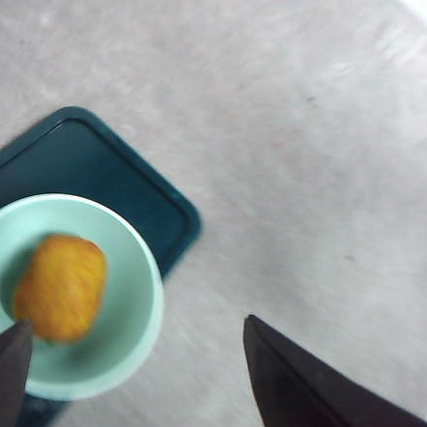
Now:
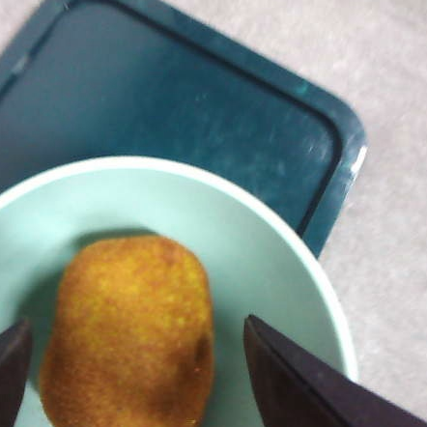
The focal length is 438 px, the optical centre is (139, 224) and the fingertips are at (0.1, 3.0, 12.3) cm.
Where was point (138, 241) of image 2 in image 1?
[77, 239]
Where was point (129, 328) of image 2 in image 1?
[68, 273]
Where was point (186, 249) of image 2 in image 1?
[100, 250]
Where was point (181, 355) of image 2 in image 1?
[89, 291]
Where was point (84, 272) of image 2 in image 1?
[51, 244]
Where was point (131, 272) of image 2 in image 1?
[73, 250]
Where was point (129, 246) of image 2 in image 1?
[73, 240]
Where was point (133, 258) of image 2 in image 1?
[75, 244]
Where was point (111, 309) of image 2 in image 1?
[61, 263]
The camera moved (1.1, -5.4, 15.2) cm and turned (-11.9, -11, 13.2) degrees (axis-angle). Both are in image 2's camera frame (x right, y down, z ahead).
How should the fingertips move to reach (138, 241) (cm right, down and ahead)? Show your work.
Same point in image 1: (77, 239)
Lens distortion: small
Corrected for the turn = (77, 239) rotated by (11.9, 11, -13.2) degrees = (155, 152)
Parallax in y = 152 - 241 = -89 px
Pixels from centre = 152 - 224 = -72 px
Depth = (focal length * move down - pixels from centre * move ahead) / parallax = (438 * (-5.4) - (-72) * 15.2) / (-89) = (-2365.2 - (-1094.4)) / (-89) = -1270.8 / (-89) = 14.3 cm
Right of the camera = (x - centre x) * depth / focal length = (138 - 139) * 14.3 / 438 = 0.0 cm
Down from the camera = (y - centre y) * depth / focal length = (241 - 224) * 14.3 / 438 = 0.6 cm
Offset = (right, down, depth) - fingertips = (0.0, 0.6, 14.3) - (0.1, 3.0, 12.3) = (-0.1, -2.4, 2.0) cm
Between the fingers? no
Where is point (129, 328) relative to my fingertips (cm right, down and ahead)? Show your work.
Same point in image 1: (68, 273)
Lens distortion: small
Corrected for the turn = (68, 273) rotated by (11.9, 11, -13.2) degrees = (155, 187)
Parallax in y = 187 - 328 = -141 px
Pixels from centre = 187 - 224 = -37 px
Depth = (focal length * move down - pixels from centre * move ahead) / parallax = (438 * (-5.4) - (-37) * 15.2) / (-141) = (-2365.2 - (-562.4)) / (-141) = -1802.8 / (-141) = 12.8 cm
Right of the camera = (x - centre x) * depth / focal length = (129 - 139) * 12.8 / 438 = -0.3 cm
Down from the camera = (y - centre y) * depth / focal length = (328 - 224) * 12.8 / 438 = 3.0 cm
Offset = (right, down, depth) - fingertips = (-0.3, 3.0, 12.8) - (0.1, 3.0, 12.3) = (-0.4, 0.0, 0.5) cm
Between the fingers? yes
